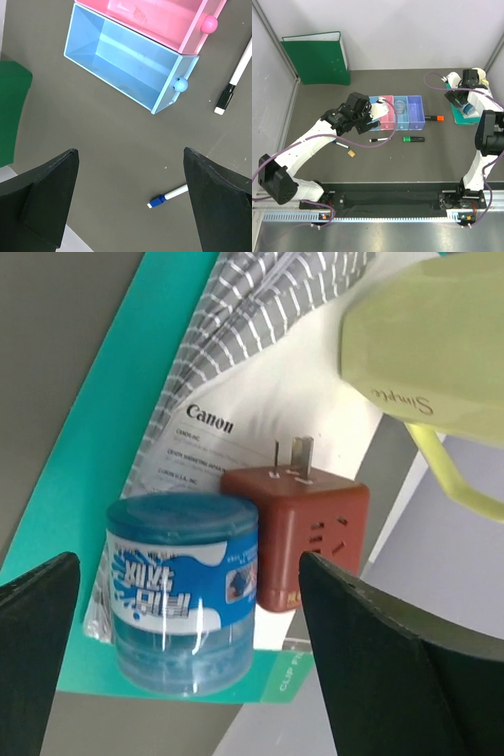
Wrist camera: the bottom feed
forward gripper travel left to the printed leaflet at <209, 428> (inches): 3.2
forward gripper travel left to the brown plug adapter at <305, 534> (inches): 1.0
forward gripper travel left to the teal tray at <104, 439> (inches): 2.7
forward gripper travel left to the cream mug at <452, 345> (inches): 2.7
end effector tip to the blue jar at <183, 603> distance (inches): 0.7
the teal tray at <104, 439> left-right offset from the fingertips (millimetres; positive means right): -40
